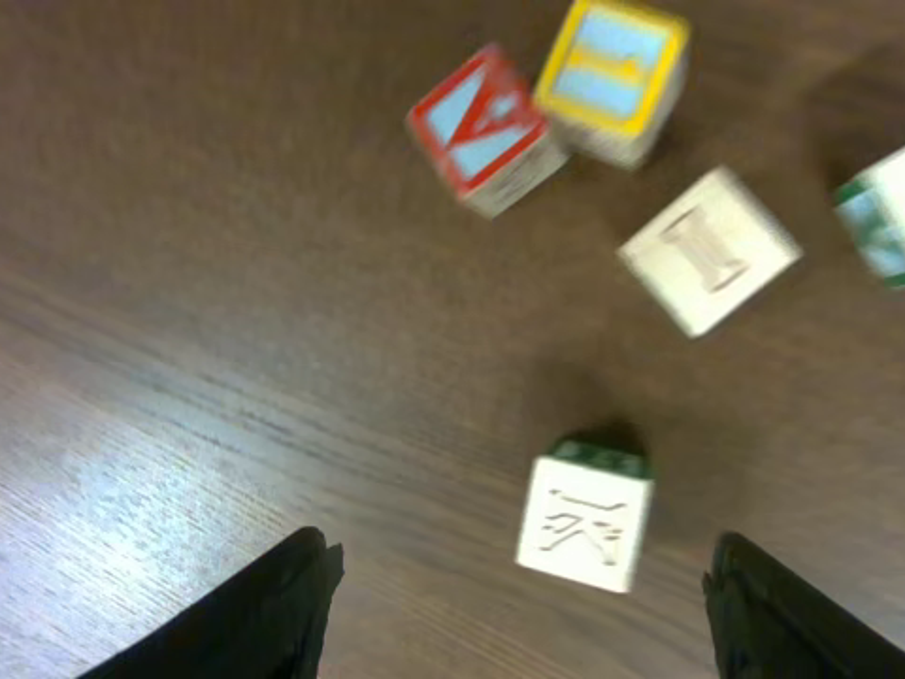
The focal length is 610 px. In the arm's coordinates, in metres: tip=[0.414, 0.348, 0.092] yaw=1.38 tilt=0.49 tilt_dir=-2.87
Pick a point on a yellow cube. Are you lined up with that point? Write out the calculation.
Yellow cube: pixel (611, 78)
Where the gripper would land: (576, 473)
Offset right in the image ~ 0.009 m
Offset up in the image ~ 0.103 m
Image right, in the arm's axes = (cos(yaw), sin(yaw)) = (cos(1.38), sin(1.38)) = (0.190, 0.982)
Image up, in the arm's axes = (-sin(yaw), cos(yaw)) = (-0.982, 0.190)
Move = offset right * image right + offset up * image up = 0.009 * (0.190, 0.982) + 0.103 * (-0.982, 0.190) = (-0.099, 0.028) m
Target = tip + move = (0.414, 0.348) + (-0.099, 0.028) = (0.315, 0.376) m
Distance to move = sqrt((-0.099)**2 + 0.028**2) = 0.103 m
Lined up (within 0.02 m)? 0.103 >= 0.02, so no
